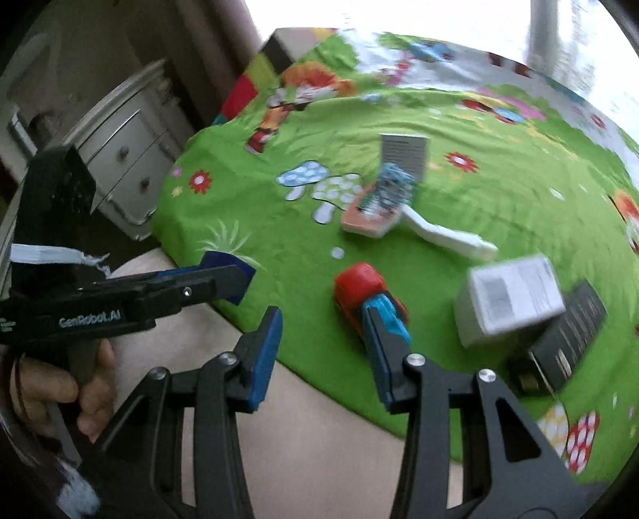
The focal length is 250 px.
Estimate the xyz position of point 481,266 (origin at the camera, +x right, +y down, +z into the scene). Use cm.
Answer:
(12.3, 1.4, 16.2)

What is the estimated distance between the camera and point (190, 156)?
26.3cm

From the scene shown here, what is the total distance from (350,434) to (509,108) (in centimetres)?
49.7

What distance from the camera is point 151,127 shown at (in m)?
0.467

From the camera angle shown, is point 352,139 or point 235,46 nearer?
point 352,139

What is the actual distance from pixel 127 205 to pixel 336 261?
2.003ft

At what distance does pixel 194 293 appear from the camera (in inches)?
4.57

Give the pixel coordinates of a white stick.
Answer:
[451, 236]

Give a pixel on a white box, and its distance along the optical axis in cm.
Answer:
[515,300], 10.7 cm

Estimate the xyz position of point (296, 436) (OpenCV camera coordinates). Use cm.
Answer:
(-1.7, 12.4, 12.6)

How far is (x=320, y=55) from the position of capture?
340 mm

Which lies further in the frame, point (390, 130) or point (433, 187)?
point (390, 130)

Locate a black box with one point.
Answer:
(566,339)

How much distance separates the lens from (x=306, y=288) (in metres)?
0.184

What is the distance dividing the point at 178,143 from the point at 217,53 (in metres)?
0.283

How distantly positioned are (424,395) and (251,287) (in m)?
0.162

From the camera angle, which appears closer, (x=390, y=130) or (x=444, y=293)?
(x=444, y=293)

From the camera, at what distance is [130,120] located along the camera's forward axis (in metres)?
0.404

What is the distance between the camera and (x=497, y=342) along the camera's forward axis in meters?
0.130

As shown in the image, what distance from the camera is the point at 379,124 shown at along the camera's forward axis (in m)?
0.287

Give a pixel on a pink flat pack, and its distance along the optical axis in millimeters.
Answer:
(369, 217), 187 millimeters
